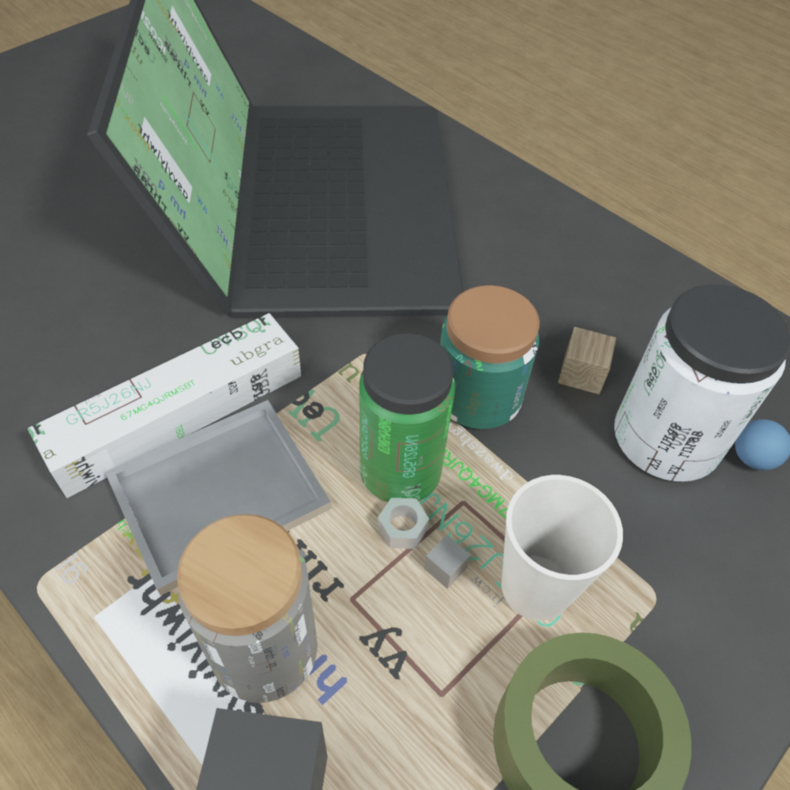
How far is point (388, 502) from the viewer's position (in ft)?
1.836

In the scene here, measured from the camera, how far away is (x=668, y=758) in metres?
0.433

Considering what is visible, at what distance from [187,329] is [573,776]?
463mm

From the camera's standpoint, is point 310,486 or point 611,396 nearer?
point 310,486

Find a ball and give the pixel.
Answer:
[763,445]

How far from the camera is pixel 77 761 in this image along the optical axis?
123.6 centimetres

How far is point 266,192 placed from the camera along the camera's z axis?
77.2 cm

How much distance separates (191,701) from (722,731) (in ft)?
1.116

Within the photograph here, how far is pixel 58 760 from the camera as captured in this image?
1.236 meters

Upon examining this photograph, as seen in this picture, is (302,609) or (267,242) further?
(267,242)

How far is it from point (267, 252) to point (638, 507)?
40.3 cm

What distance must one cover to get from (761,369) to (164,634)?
0.430m

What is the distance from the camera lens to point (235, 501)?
22.52 inches

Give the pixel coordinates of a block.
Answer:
(587,360)

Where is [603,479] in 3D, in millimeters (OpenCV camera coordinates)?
(164, 66, 598)

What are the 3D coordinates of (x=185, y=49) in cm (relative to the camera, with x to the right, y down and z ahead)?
(-19.5, -32.2, 71.1)

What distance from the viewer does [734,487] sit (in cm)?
59.8

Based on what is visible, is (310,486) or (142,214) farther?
(142,214)

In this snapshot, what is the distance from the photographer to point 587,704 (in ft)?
1.626
